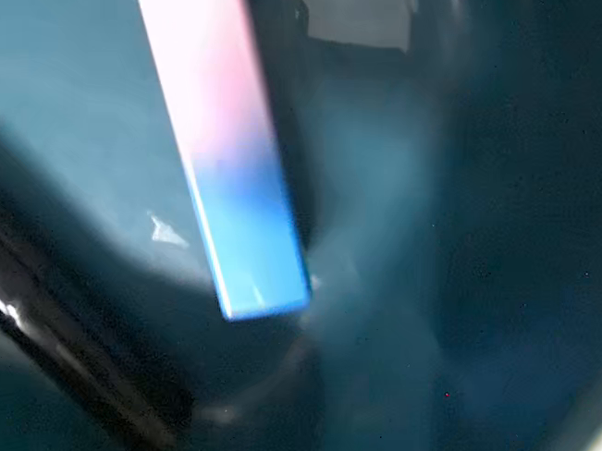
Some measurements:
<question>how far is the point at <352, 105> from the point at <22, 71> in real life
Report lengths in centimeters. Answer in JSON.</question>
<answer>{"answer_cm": 7.5}</answer>
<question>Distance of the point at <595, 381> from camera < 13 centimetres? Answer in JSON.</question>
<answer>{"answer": true}</answer>
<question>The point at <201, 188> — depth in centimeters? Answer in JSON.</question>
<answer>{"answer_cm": 12.3}</answer>
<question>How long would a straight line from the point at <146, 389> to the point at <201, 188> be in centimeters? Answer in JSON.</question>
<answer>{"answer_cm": 5.4}</answer>
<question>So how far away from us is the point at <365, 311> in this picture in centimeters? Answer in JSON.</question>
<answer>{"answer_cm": 15.1}</answer>
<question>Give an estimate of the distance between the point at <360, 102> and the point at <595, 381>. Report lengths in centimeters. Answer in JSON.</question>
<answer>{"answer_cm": 6.5}</answer>
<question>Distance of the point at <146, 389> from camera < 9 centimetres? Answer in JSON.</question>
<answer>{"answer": false}</answer>
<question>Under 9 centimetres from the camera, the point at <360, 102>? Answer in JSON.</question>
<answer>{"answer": false}</answer>
